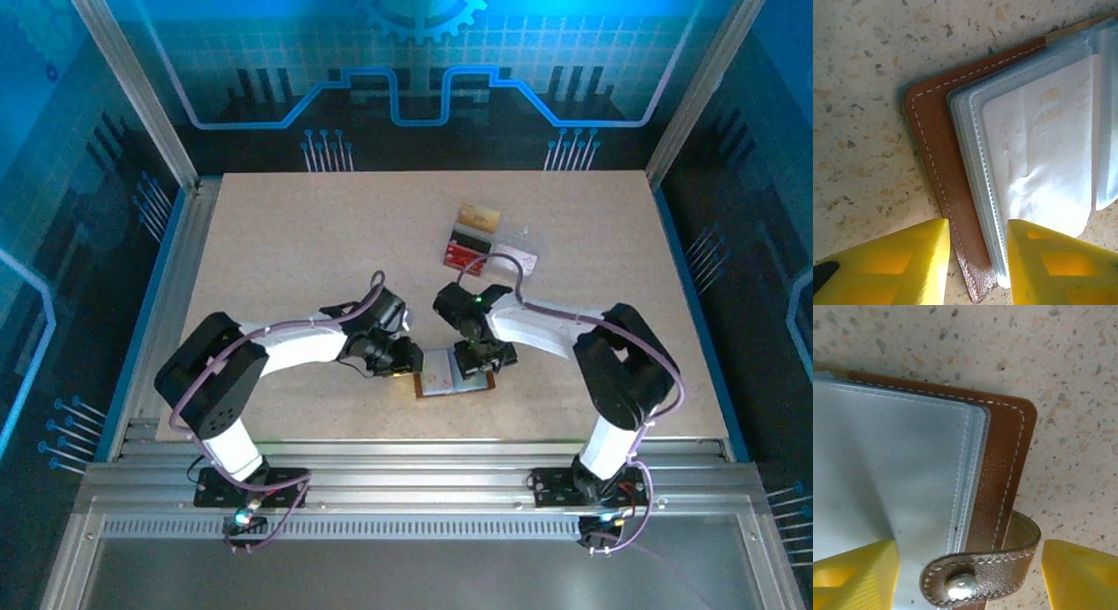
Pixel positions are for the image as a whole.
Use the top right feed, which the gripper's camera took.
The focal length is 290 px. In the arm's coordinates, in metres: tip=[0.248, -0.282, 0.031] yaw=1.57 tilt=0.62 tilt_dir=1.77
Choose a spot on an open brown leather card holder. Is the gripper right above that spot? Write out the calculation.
Open brown leather card holder: pixel (931, 150)
Spot straight below the gripper: (954, 209)
Offset right in the picture ≈ -0.007 m
Offset up in the picture ≈ 0.025 m
Picture right, in the arm's axes = (cos(yaw), sin(yaw)) = (cos(1.57), sin(1.57)) = (0.001, 1.000)
Picture up, in the arm's axes = (-sin(yaw), cos(yaw)) = (-1.000, 0.001)
Move = offset right × picture right + offset up × picture up = -0.007 × (0.001, 1.000) + 0.025 × (-1.000, 0.001) = (-0.025, -0.007) m
New position = tip + move = (0.248, -0.282) + (-0.025, -0.007) = (0.223, -0.289) m
Distance to move = √((-0.025)² + (-0.007)²) = 0.026 m
Lined up (within 0.02 m)? 0.026 ≥ 0.02, so no
